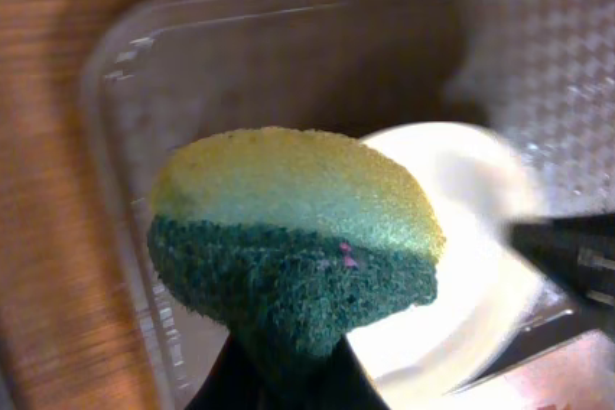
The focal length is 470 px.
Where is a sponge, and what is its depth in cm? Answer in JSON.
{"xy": [298, 238], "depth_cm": 7.5}
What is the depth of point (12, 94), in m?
0.216
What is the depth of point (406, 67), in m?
0.282
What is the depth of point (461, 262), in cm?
32.2
